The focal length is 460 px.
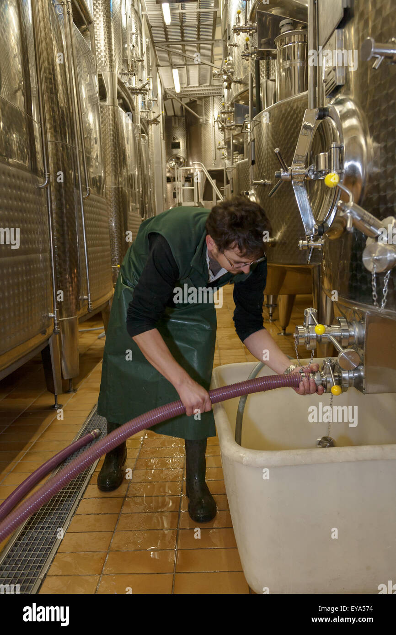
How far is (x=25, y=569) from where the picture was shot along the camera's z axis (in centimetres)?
126

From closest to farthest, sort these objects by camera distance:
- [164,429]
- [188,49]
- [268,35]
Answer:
1. [164,429]
2. [268,35]
3. [188,49]

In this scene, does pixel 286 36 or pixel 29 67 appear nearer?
pixel 29 67

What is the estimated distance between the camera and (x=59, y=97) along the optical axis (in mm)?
2488

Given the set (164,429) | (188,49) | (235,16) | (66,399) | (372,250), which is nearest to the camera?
(372,250)

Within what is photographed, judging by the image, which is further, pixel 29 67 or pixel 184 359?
pixel 29 67

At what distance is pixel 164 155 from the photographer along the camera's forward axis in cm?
1139

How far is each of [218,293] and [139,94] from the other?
2.75m

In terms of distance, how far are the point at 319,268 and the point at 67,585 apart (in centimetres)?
172

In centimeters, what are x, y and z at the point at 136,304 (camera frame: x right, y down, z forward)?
(-17, -3, 126)

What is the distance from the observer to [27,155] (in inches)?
80.7

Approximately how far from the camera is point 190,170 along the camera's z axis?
12352 millimetres

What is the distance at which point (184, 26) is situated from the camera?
29.2ft

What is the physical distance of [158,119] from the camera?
9.47m

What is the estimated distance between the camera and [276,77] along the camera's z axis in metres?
2.91

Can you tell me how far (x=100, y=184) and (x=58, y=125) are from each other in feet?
3.33

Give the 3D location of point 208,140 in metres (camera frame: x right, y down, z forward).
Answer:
(0.28, -4.76, 12.27)

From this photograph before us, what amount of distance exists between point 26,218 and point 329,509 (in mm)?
1714

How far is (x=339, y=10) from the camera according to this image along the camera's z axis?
1072mm

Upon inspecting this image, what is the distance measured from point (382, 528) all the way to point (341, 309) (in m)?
0.53

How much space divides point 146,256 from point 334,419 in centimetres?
86

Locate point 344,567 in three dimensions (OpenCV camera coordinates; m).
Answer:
(0.33, 0.57, 1.04)

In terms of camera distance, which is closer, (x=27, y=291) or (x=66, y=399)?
(x=27, y=291)
